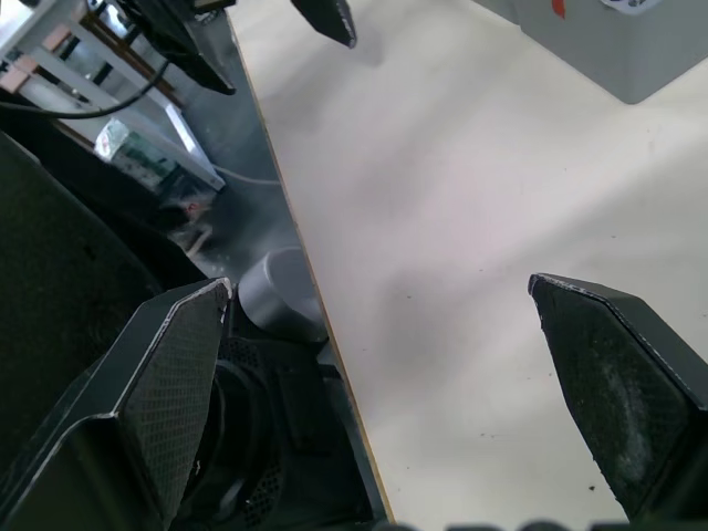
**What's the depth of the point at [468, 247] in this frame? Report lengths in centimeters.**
17.8 centimeters

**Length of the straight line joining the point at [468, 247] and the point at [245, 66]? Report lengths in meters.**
0.280 meters

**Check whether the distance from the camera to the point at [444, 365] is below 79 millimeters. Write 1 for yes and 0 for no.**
0

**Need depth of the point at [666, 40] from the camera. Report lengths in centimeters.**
15.3 centimeters

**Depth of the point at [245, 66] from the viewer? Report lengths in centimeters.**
36.2 centimeters

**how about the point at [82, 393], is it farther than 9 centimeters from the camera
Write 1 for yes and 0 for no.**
0

